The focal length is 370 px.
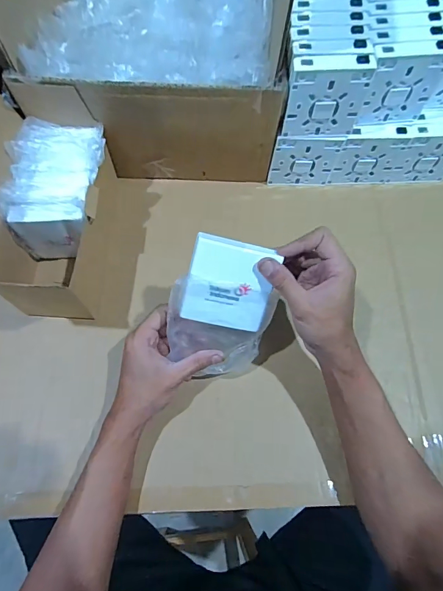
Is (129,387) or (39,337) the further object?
(39,337)

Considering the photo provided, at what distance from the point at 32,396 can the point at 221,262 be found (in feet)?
0.947

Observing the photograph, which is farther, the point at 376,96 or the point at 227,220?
the point at 227,220

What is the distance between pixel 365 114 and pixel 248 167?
0.156 m

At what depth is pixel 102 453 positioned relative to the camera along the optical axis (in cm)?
36.1

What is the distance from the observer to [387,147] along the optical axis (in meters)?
0.509

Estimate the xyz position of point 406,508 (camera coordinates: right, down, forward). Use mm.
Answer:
(176, 203, 341)

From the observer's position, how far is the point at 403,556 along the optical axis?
1.111 feet

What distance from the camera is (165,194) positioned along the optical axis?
1.807 feet

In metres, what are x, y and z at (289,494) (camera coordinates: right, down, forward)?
(0.077, 0.224, 0.400)

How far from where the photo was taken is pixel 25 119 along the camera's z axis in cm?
46.0

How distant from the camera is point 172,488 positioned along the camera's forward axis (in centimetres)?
39.7

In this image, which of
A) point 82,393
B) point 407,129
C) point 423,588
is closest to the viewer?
point 423,588

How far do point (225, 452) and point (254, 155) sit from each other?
38.1cm

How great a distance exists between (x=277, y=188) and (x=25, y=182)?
335 mm

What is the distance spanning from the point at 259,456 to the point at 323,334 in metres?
0.171

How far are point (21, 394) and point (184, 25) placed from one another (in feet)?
1.668

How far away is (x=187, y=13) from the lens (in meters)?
0.514

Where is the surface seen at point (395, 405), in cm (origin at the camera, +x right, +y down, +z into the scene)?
(21.6, 13.7, 45.6)

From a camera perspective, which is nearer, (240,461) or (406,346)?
(240,461)

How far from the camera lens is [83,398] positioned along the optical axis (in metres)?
0.441

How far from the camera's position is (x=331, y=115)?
460mm

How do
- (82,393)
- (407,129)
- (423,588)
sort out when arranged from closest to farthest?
(423,588), (82,393), (407,129)
